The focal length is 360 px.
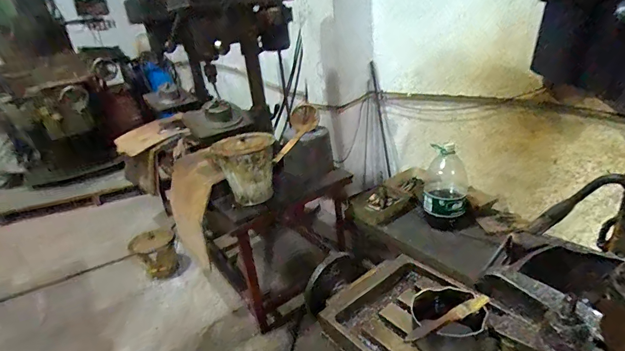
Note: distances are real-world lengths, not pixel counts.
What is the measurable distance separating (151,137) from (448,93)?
176.1 cm

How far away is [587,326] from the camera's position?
1.499 ft

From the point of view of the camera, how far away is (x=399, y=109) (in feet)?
6.906

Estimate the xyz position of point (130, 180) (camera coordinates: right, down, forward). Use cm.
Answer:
(-133.6, 3.5, 263.8)

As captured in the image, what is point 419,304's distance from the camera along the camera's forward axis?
0.597m

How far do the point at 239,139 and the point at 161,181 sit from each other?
1307mm

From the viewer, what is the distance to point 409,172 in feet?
6.407

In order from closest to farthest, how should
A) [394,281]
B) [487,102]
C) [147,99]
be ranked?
[394,281] < [487,102] < [147,99]

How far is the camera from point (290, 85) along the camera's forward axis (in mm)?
2742

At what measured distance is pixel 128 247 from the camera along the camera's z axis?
2.198 meters

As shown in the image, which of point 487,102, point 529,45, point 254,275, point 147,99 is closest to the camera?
point 529,45

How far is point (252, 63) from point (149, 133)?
0.777 meters

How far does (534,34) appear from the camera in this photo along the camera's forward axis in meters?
1.407

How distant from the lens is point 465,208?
4.983 feet

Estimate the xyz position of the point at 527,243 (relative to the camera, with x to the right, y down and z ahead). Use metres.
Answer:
(0.453, 0.144, 0.758)

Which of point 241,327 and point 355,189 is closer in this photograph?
point 241,327

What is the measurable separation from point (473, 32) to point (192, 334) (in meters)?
2.015

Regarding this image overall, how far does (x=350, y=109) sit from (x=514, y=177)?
3.145 ft

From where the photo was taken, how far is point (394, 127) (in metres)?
2.183

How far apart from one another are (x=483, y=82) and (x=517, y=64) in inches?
7.35

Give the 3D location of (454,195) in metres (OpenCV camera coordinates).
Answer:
(0.612, 0.087, 1.555)

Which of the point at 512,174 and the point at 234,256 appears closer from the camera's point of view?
the point at 512,174

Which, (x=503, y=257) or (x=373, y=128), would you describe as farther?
(x=373, y=128)
